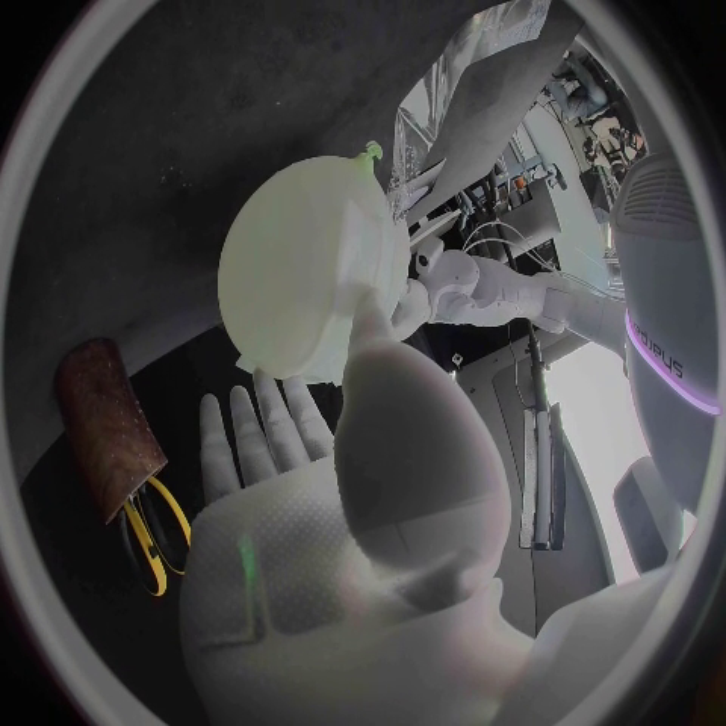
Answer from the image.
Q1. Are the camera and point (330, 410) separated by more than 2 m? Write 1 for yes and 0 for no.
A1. 0

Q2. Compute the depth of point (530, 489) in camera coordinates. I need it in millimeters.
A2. 431 mm.

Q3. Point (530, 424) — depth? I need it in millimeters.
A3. 522 mm.

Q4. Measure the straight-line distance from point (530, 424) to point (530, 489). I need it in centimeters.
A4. 17.6 cm.

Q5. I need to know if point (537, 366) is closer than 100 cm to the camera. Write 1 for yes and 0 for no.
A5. 1

